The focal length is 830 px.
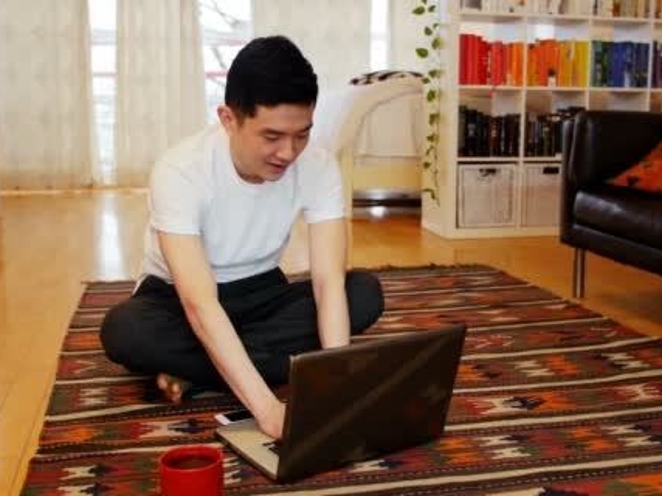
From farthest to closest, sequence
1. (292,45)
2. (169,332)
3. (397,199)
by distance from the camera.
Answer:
(397,199) > (169,332) > (292,45)

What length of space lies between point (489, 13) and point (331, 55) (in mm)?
2260

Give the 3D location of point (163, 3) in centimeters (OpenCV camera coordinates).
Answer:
(-112, -164, 559)

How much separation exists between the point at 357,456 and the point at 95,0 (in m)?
5.01

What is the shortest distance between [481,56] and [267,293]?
2385mm

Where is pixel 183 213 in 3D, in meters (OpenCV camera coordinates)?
(-0.25, -0.06, 1.40)

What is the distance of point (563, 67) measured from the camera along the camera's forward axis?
12.5 ft

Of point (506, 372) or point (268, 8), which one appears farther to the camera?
point (268, 8)

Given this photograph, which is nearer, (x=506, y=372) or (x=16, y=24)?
(x=506, y=372)

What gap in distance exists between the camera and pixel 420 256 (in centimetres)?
334

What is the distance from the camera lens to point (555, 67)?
3.80m

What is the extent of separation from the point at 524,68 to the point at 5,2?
351 centimetres

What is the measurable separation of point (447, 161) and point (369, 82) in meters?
0.76

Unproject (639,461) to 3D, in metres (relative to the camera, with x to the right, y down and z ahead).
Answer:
(0.52, 0.36, 1.37)

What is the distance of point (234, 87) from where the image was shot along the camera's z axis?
127cm

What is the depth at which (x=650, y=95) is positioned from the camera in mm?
3967

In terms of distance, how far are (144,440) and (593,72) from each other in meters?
3.05

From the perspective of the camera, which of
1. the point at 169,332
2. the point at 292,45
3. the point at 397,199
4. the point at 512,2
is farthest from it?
the point at 397,199

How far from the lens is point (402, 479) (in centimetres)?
131

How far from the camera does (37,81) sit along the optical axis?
555 centimetres

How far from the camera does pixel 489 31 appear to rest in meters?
4.62

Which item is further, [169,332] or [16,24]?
[16,24]

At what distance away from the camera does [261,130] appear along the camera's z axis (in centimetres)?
126
